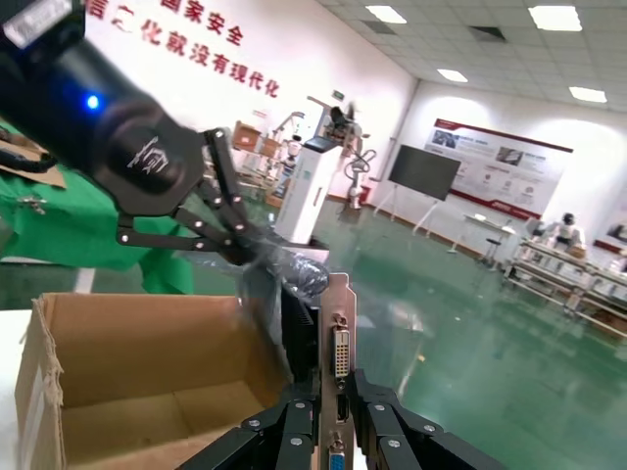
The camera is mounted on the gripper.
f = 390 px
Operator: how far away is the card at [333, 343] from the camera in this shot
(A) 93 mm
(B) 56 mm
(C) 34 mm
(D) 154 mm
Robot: (D) 154 mm
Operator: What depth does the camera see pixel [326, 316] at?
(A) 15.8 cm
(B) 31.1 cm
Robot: (A) 15.8 cm
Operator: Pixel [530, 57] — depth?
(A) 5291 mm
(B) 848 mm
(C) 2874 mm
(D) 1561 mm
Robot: (A) 5291 mm
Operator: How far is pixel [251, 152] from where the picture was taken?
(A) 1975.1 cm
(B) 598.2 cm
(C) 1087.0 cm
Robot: (B) 598.2 cm
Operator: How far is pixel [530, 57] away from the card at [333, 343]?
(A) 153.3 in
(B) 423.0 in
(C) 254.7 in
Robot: (C) 254.7 in
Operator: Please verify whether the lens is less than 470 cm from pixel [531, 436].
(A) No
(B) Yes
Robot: (B) Yes
